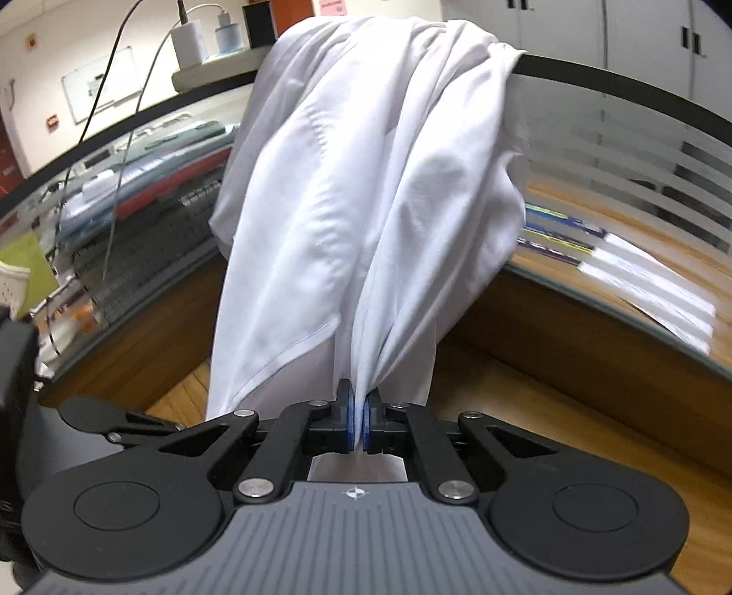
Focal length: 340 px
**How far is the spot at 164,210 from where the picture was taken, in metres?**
Its depth is about 0.404 metres.

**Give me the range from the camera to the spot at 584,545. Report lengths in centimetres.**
About 3.8 centimetres.

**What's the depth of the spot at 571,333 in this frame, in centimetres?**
About 34.6 centimetres.

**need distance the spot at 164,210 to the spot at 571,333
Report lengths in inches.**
I get 21.8 inches.

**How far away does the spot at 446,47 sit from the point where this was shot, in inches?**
The depth is 6.7 inches.

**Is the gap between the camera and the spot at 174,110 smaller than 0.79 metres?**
yes

